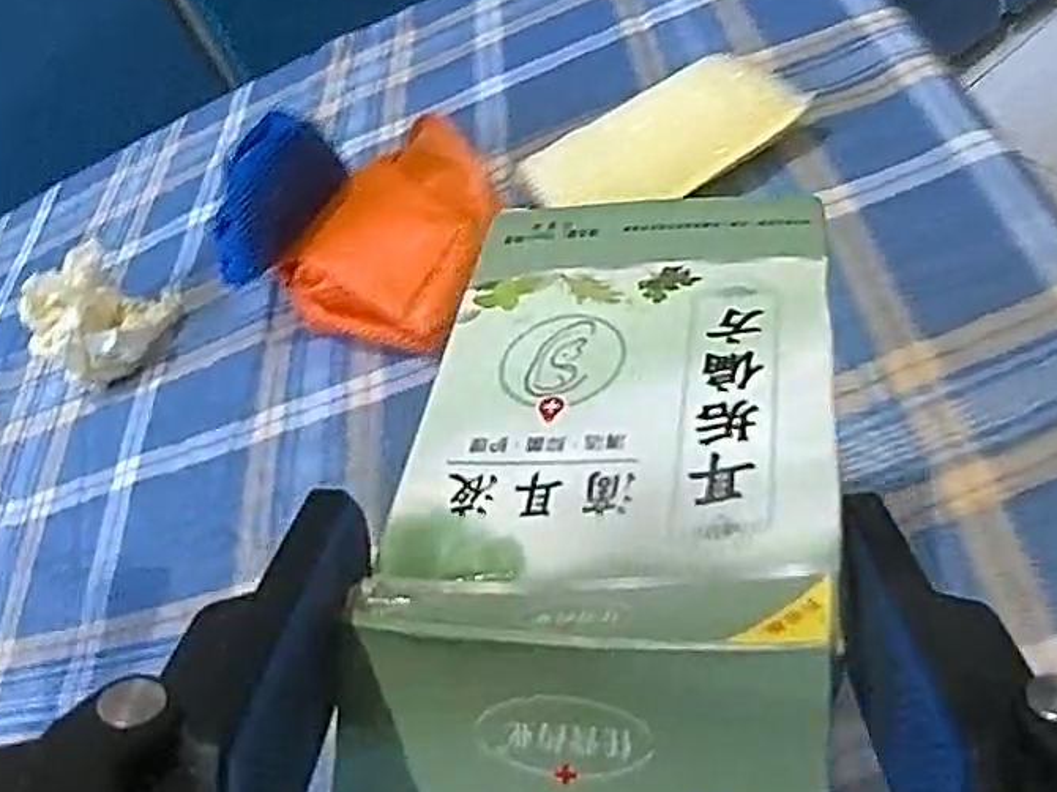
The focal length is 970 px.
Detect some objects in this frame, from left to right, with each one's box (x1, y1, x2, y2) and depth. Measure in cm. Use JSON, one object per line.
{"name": "crumpled white paper", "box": [17, 238, 185, 385], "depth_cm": 32.5}
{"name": "blue cloth", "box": [213, 109, 349, 287], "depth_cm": 30.9}
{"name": "orange cloth", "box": [278, 115, 500, 353], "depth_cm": 29.8}
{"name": "yellow sponge", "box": [519, 54, 809, 207], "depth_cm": 29.9}

